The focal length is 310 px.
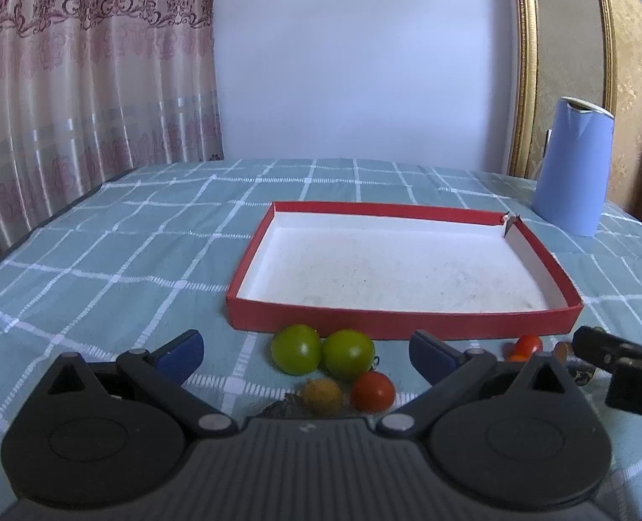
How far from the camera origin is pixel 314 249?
0.34m

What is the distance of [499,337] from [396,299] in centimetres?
9.9

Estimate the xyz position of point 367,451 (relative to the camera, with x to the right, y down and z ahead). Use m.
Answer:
(0.009, 0.037, 0.052)

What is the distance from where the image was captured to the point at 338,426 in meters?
0.06

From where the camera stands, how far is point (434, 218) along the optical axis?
369 mm

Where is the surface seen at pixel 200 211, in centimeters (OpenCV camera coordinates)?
(-17.6, -7.2, 43.1)

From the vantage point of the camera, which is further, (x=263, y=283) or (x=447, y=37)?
(x=447, y=37)

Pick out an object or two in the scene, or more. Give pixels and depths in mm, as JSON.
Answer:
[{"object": "shallow red tray", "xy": [400, 321], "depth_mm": 215}, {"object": "curtain", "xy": [85, 97], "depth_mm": 670}, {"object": "yellow-brown fruit", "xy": [322, 395], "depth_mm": 166}, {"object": "red tomato", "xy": [373, 392], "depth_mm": 171}]

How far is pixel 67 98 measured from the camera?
59.9 cm

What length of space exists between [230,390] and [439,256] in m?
0.26

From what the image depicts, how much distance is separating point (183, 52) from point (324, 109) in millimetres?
643

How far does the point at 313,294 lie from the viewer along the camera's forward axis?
0.903 feet

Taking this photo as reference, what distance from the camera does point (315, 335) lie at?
0.664 feet

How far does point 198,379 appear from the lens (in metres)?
0.19

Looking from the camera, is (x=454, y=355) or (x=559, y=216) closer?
(x=454, y=355)

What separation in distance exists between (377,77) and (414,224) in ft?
2.84

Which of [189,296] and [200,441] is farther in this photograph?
[189,296]

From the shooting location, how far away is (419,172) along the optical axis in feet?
2.06
